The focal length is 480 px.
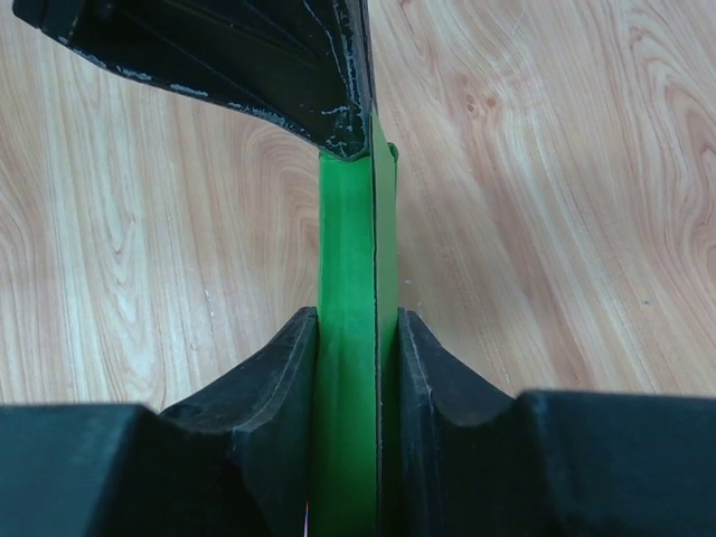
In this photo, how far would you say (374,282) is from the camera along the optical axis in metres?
0.13

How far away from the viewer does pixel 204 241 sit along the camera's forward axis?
228 millimetres

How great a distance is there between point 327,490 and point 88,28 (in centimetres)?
11.1

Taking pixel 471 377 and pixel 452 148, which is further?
pixel 452 148

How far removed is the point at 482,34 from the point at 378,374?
0.22m

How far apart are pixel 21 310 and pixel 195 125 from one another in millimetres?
120

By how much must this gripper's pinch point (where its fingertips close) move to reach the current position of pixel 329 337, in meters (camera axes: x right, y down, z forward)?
(0.000, 0.001, -0.022)

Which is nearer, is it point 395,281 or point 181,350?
point 395,281

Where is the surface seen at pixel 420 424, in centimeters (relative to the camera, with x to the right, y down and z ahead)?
(0.9, 2.3, 7.2)

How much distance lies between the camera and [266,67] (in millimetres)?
115

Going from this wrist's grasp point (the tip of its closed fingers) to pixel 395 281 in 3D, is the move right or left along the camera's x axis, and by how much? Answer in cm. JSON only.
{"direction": "right", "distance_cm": 1.8}

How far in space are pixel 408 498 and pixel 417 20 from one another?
0.25 metres

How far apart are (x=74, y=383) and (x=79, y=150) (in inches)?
4.58

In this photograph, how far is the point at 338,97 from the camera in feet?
0.40

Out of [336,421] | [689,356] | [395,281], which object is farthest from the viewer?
[689,356]

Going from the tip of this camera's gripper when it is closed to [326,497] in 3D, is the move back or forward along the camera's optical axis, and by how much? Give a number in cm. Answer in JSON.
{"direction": "back", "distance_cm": 3.9}

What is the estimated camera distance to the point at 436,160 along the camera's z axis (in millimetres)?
238

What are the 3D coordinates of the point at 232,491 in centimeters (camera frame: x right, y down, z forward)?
(-1.5, 2.6, 5.5)

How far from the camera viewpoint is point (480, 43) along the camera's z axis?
25.7 cm

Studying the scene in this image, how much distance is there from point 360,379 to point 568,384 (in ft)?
0.43

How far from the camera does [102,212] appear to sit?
0.763 ft

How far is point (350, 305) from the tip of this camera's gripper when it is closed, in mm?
23

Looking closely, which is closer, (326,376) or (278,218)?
(326,376)

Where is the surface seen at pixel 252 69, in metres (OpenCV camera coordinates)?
(-0.026, -0.048, 0.116)

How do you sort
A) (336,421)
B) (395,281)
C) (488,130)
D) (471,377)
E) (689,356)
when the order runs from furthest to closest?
(488,130)
(689,356)
(395,281)
(336,421)
(471,377)

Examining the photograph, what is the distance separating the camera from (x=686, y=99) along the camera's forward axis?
9.72 inches

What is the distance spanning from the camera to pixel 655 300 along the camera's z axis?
0.22 meters
